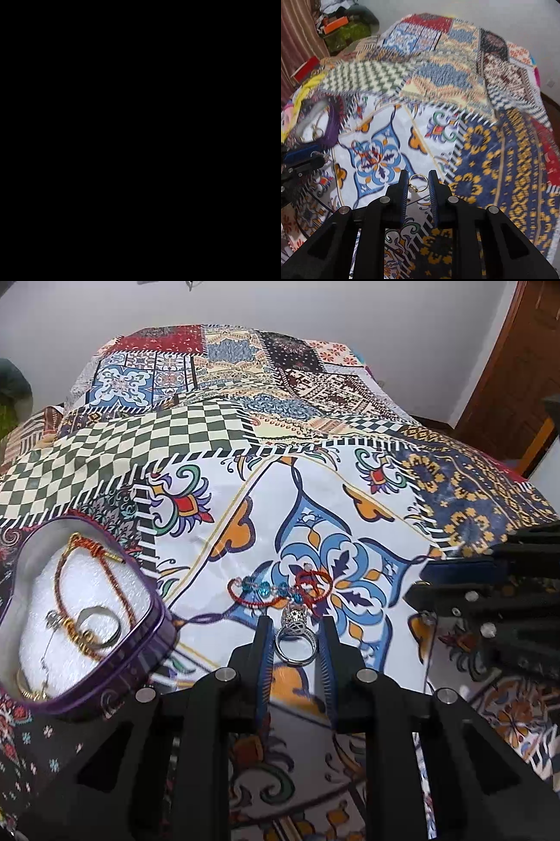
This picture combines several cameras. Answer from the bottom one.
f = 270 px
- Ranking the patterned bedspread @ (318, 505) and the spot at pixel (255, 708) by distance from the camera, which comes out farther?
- The patterned bedspread @ (318, 505)
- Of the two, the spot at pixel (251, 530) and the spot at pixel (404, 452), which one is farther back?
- The spot at pixel (404, 452)
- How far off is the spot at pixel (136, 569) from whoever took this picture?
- 10.8 centimeters
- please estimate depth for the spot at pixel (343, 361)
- 55.1 centimeters
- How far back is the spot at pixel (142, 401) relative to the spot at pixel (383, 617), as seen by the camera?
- 21.9 centimeters
